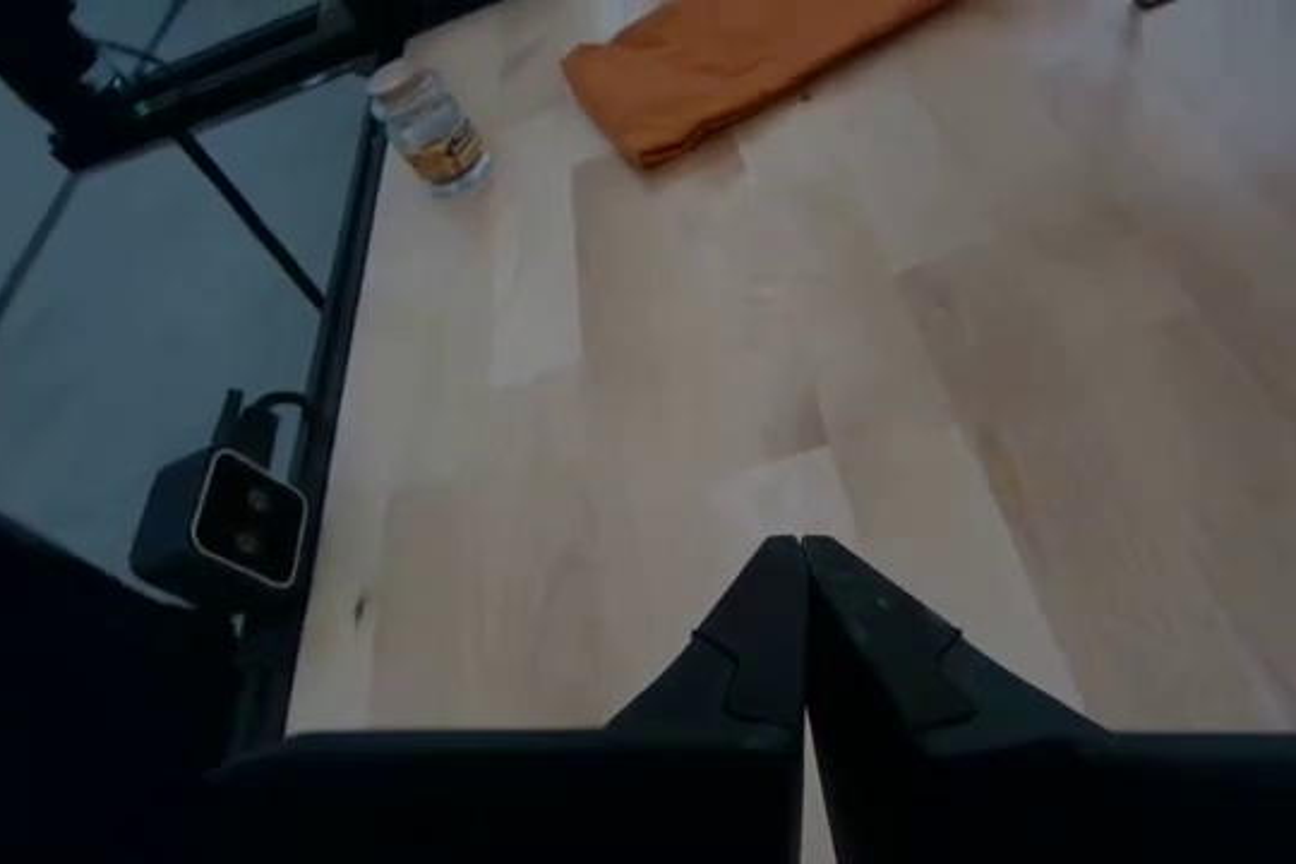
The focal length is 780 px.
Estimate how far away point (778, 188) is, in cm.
35.1
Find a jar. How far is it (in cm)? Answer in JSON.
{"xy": [428, 130], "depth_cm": 39.8}
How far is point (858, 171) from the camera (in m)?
0.342
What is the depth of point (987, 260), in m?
0.294
